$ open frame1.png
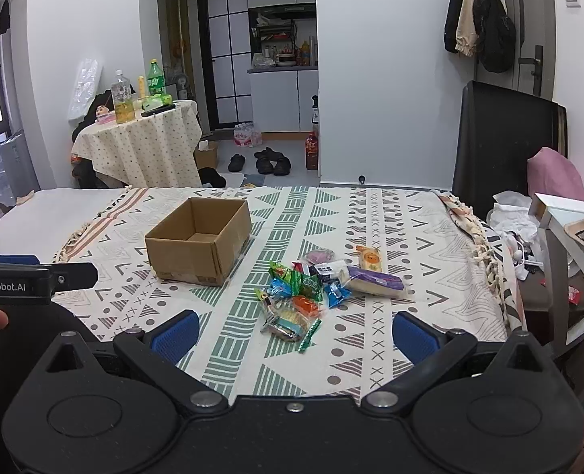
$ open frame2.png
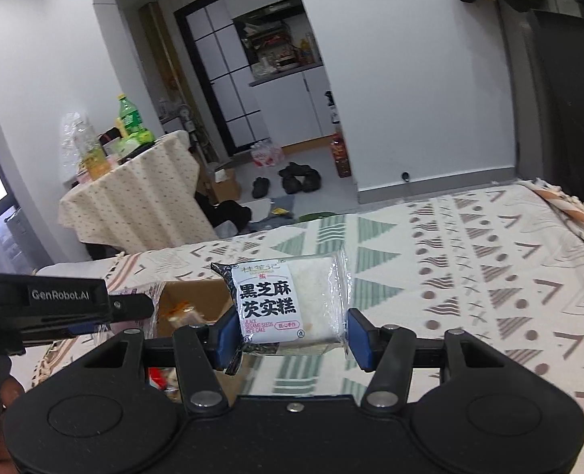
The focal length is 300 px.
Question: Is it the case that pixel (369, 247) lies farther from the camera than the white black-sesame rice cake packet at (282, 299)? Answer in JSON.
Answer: {"result": true}

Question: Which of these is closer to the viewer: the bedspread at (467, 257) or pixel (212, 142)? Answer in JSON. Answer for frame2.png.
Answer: {"result": "bedspread at (467, 257)"}

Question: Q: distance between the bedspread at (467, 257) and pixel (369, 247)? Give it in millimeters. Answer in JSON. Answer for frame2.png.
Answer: {"result_mm": 166}

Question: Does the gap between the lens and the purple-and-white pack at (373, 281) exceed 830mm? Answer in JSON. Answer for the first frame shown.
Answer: {"result": false}

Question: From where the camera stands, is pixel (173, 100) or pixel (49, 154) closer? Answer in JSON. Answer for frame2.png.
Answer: {"result": "pixel (49, 154)"}

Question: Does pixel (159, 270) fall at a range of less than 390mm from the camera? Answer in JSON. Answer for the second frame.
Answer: {"result": false}

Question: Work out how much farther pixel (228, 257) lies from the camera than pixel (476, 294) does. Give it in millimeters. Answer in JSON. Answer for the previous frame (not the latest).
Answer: {"result_mm": 128}

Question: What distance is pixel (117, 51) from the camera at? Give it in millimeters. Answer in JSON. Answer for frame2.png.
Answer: {"result_mm": 1357}

